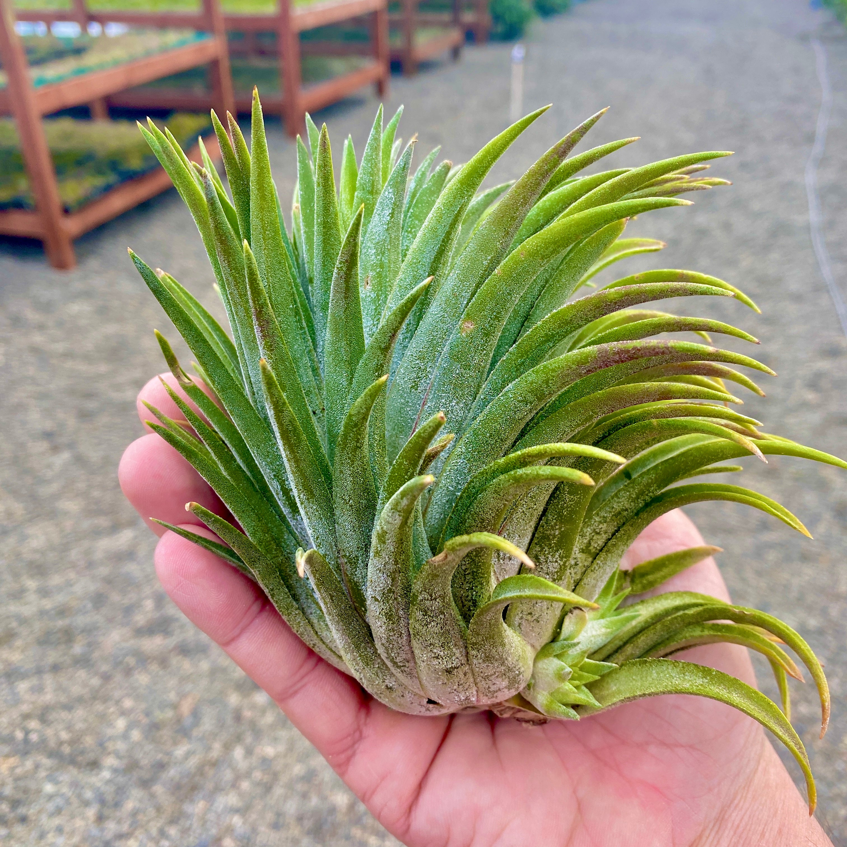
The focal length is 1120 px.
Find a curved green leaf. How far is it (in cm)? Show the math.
Location: (341, 336)
Edge pixels: (331, 461), (359, 209)
Size in the image = sqrt((359 - 331)**2 + (461 - 209)**2) = 254 px
True size ~ 5.3 cm
Distance = focal length * true size / size in the image = 1120 * 5.3 / 254 = 23.4 cm
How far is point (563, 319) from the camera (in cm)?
22.5
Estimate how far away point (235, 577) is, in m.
0.264
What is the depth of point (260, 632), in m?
0.264
